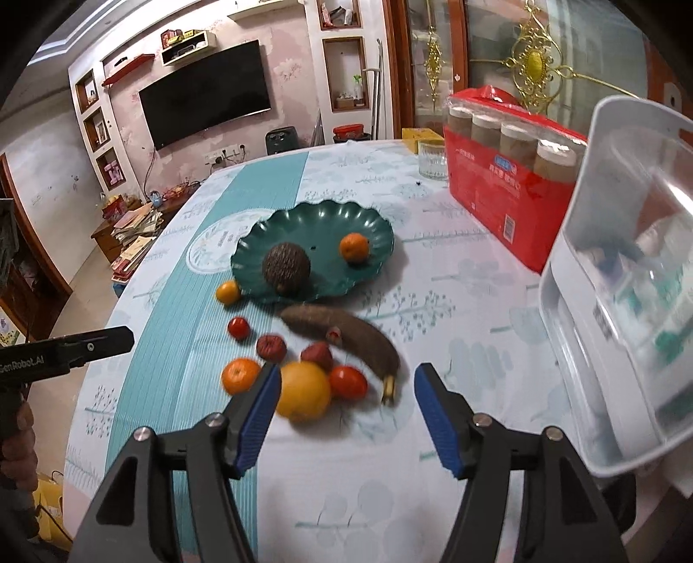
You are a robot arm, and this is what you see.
Quick check: is the dark avocado more than 4 centimeters wide? Write 1 for yes and 0 for no.

1

right or left: where does the cherry tomato at 238,327 have to go to get to the red tomato at 349,382?

Right

Considering only the image's vertical axis, to reach the large yellow-orange citrus, which way does the small yellow-orange fruit at 228,291 need to move?

Down

To reach the red package, which way would the small yellow-orange fruit at 228,291 need to slide across the image, right or left?

Right

Horizontal direction for moving the dark avocado to the red package? (left/right)

Right

Across the image, toward the red package, which way does the large yellow-orange citrus need to go? Left or right?

Right

Quick one: is the smaller orange at 239,375 farther from the lens than the mandarin, or closer?

Closer

